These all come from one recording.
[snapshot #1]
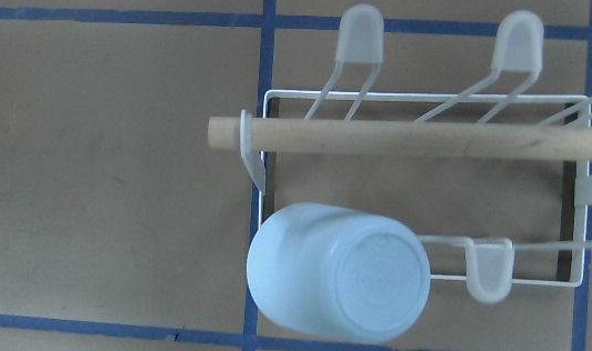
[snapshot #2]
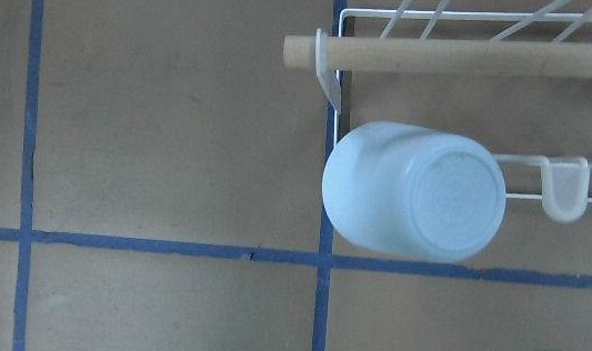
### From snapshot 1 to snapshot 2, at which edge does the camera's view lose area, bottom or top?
top

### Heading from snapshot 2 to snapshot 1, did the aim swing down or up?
up

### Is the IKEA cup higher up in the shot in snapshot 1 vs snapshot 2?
no

